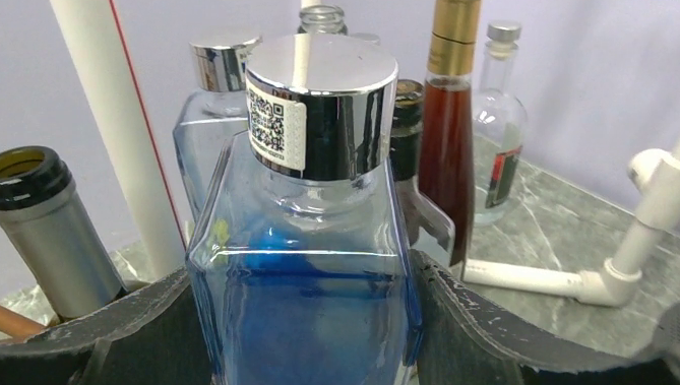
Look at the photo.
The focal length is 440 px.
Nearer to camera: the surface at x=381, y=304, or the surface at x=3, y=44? The surface at x=381, y=304.
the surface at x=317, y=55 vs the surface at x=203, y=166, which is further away The surface at x=203, y=166.
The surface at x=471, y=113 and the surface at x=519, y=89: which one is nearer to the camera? The surface at x=471, y=113.
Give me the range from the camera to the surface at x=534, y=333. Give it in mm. 80mm.
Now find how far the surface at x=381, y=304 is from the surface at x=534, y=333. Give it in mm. 40mm.
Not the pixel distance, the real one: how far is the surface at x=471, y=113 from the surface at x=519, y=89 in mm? 456mm.
